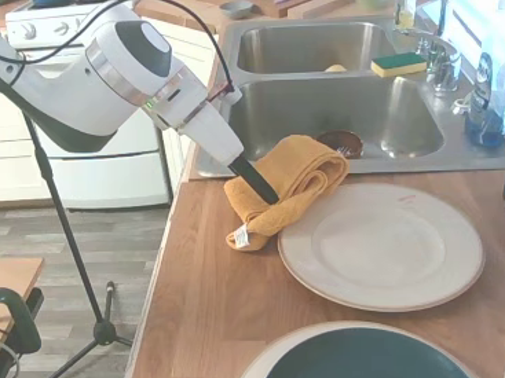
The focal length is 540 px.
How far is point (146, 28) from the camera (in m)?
0.645
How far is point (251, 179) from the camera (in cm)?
74.3
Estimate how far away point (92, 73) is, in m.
0.620
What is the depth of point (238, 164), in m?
0.731
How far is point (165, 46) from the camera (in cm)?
66.1
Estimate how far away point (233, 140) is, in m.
0.683
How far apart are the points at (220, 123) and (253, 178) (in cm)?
10.6
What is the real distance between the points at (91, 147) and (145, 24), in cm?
16.4
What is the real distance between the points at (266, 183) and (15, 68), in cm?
35.6
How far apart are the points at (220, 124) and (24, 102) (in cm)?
23.5
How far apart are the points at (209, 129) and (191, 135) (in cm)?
2.4
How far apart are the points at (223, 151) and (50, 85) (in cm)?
22.5
